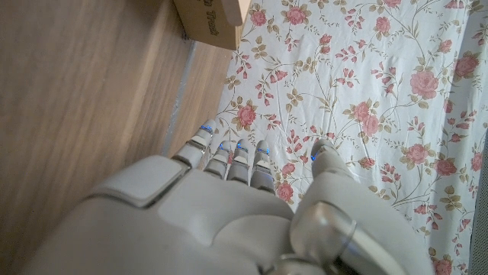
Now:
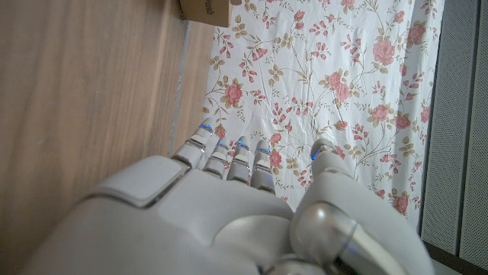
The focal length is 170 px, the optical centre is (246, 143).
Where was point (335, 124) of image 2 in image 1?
[360, 161]
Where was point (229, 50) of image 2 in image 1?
[246, 71]
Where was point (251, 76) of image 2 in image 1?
[267, 99]
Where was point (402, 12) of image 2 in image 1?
[448, 41]
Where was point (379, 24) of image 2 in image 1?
[419, 53]
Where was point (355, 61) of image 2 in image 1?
[388, 92]
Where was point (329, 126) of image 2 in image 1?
[352, 162]
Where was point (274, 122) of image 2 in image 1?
[288, 151]
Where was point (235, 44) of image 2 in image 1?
[253, 65]
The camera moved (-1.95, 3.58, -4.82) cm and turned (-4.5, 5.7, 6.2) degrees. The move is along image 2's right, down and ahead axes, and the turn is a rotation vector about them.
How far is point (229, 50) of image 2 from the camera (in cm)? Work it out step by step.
Match in image 1: (246, 71)
Lens distortion: small, but non-square pixels can throw off triangulation
Estimated depth ≈ 55.7 cm
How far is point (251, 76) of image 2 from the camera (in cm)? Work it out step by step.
Match in image 1: (267, 99)
Lens distortion: small, but non-square pixels can throw off triangulation
Estimated depth ≈ 56.8 cm
